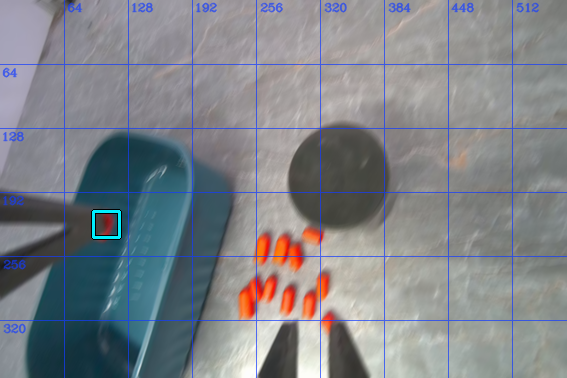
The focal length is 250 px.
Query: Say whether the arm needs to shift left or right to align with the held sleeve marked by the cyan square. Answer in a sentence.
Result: For the held sleeve marked by the cyan square, it's left.
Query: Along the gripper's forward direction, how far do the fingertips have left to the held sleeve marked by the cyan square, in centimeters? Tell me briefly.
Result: Approximately 7.0cm.
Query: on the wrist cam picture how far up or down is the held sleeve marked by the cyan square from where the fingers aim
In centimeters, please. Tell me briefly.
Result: Target offset 0.3cm up.
